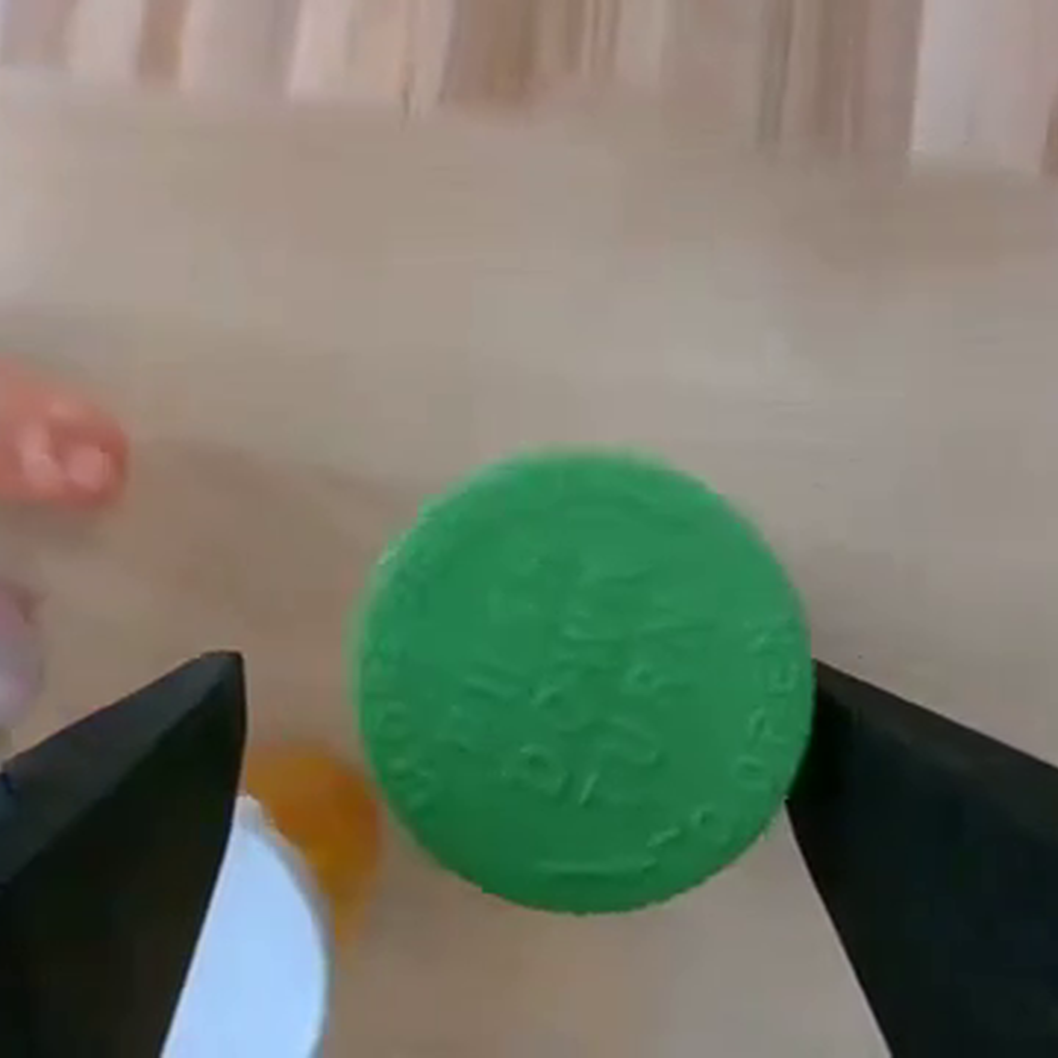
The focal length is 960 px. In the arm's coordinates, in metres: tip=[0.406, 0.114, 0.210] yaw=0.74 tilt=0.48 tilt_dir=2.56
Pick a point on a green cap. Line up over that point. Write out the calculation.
Green cap: at (583, 721)
Where the gripper would land: (529, 702)
Offset right in the image ~ 0.006 m
Offset up in the image ~ 0.000 m
Image right, in the arm's axes = (cos(yaw), sin(yaw)) = (cos(0.74), sin(0.74)) = (0.738, 0.674)
Image up, in the arm's axes = (-sin(yaw), cos(yaw)) = (-0.674, 0.738)
Move = offset right * image right + offset up * image up = 0.006 * (0.738, 0.674) + 0.000 * (-0.674, 0.738) = (0.004, 0.004) m
New position = tip + move = (0.406, 0.114) + (0.004, 0.004) = (0.410, 0.118) m
Length of the move = sqrt(0.004**2 + 0.004**2) = 0.006 m
Lined up to begin with (within 0.02 m)? 0.006 < 0.02, so yes
